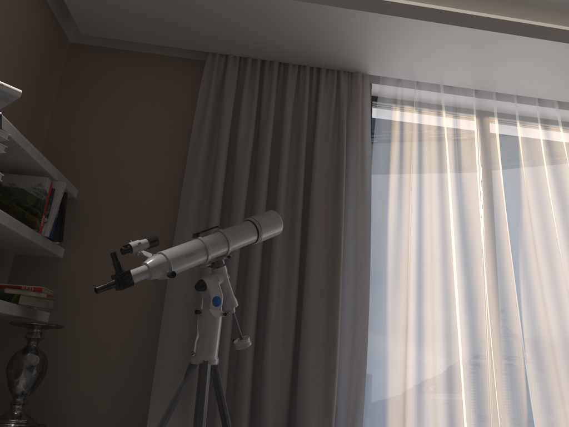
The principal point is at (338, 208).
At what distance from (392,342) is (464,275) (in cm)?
60

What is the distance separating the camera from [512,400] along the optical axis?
2.64 meters

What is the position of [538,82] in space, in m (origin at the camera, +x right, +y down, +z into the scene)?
(1.24, -0.79, 3.04)

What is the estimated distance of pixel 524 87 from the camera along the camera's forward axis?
3.10 metres

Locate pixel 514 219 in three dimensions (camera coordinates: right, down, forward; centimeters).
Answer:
(108, 7, 299)

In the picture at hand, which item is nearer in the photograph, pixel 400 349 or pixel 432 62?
pixel 400 349

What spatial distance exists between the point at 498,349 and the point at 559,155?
4.28 feet

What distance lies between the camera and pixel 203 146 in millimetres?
2721

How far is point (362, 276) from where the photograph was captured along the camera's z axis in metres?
2.62

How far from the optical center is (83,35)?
9.59ft

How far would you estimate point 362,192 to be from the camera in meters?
2.79

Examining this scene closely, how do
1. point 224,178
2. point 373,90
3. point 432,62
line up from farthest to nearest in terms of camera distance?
point 373,90 > point 432,62 > point 224,178

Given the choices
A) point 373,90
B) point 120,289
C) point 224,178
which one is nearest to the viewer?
point 120,289

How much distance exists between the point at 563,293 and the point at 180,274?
2144 millimetres

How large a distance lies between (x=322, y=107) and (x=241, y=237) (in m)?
1.19

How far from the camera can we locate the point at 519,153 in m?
3.07

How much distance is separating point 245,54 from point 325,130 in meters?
0.67

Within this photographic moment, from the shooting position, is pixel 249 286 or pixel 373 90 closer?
pixel 249 286

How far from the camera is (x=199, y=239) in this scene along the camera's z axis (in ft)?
6.14

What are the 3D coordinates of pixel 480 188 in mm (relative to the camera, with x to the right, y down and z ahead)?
(888, -124, 3041)

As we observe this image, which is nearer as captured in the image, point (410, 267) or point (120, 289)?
point (120, 289)

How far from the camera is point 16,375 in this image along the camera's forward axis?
206 cm

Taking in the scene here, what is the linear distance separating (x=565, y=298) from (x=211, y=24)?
2.53 m
